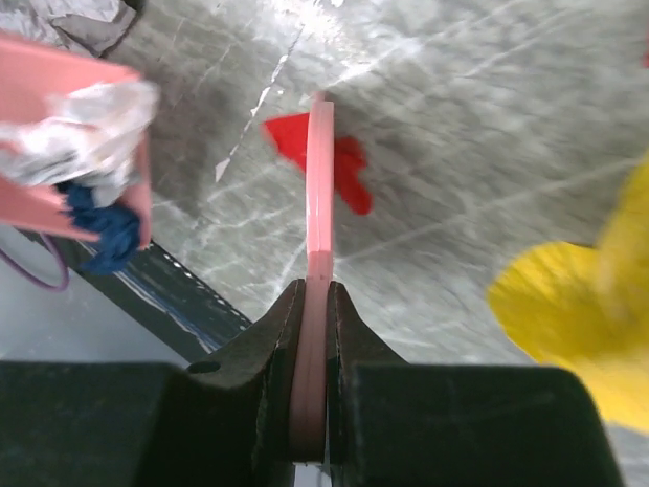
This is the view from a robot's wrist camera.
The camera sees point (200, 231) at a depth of 341 mm.
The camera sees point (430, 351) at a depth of 314 mm.
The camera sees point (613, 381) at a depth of 154 mm.
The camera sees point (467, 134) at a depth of 222 mm.
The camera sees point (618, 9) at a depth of 172 mm.
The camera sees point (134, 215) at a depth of 277 mm.
